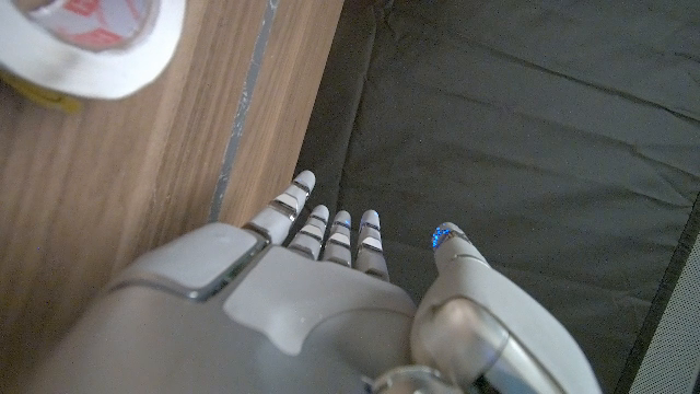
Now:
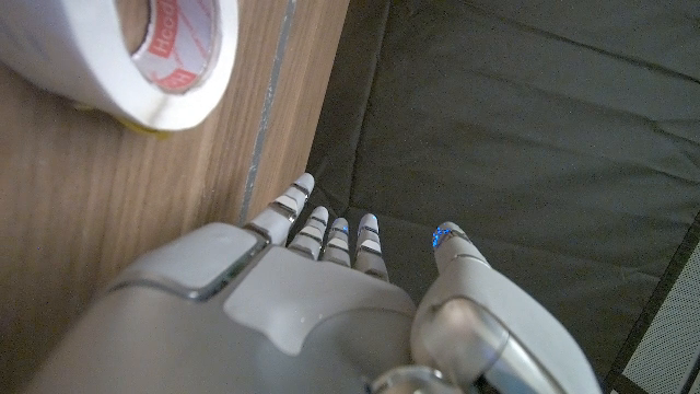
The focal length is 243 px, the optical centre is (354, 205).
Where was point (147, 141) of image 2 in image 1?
[64, 123]
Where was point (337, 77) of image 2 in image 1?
[324, 96]
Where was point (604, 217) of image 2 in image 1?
[592, 239]
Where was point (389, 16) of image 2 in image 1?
[376, 41]
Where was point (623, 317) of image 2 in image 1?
[619, 345]
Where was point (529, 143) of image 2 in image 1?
[515, 165]
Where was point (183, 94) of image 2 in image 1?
[99, 53]
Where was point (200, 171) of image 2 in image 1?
[150, 171]
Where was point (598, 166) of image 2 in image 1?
[583, 189]
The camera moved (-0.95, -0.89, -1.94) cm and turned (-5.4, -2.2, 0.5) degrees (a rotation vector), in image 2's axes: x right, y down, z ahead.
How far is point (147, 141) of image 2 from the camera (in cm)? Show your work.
Same point in image 1: (64, 123)
Lens distortion: small
Without the rotation = (64, 123) rotated by (5.4, 2.2, -0.5) degrees = (75, 103)
Disparity in x = 75 − 147 = -72 px
Pixels from centre = 75 − 354 = -279 px
Depth = (focal length × move right − pixels from centre × move ahead) / disparity = (243 × (-0.95) − (-279) × (-1.94)) / (-72) = (-230.85 − 541.26) / (-72) = -772.11 / (-72) = 10.7 cm
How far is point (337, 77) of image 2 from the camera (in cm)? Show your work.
Same point in image 1: (324, 96)
Lens distortion: small, but non-square pixels can throw off triangulation
Estimated depth ≈ 46.5 cm
